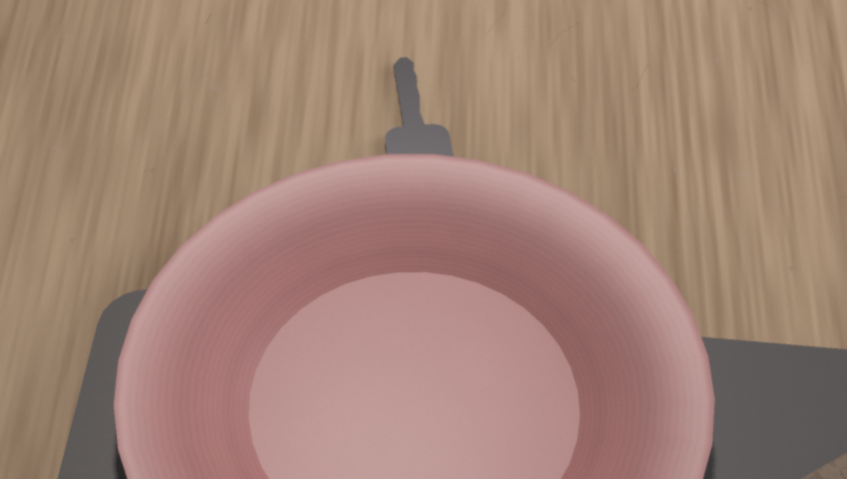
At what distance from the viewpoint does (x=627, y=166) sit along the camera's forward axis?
568 mm

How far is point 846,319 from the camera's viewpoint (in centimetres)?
53.1

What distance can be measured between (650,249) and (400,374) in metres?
0.097

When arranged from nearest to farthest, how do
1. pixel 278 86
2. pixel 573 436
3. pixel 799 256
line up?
pixel 573 436
pixel 799 256
pixel 278 86

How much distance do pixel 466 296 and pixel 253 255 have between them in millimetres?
68

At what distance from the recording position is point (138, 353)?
496mm

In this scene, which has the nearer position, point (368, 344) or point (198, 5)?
point (368, 344)

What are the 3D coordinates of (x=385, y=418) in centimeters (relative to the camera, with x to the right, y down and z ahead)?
(-1.1, 5.3, 49.9)

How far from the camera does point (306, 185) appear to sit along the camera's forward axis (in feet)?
1.762

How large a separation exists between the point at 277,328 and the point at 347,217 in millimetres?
44

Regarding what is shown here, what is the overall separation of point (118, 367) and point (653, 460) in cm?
15.7

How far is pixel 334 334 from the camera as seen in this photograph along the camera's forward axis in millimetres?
517

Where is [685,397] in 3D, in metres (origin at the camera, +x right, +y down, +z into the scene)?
(0.076, 0.046, 0.492)

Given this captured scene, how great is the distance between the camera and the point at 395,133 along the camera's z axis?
0.571m

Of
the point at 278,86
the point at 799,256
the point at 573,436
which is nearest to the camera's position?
the point at 573,436

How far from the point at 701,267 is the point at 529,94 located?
0.091m

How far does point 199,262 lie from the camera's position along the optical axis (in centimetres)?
51.8

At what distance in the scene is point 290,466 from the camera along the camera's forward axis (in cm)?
48.9

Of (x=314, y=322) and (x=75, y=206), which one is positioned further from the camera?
(x=75, y=206)

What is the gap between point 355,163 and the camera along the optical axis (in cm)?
54.2

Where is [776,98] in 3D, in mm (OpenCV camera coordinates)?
(123, -49, 588)

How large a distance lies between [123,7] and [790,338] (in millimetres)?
264
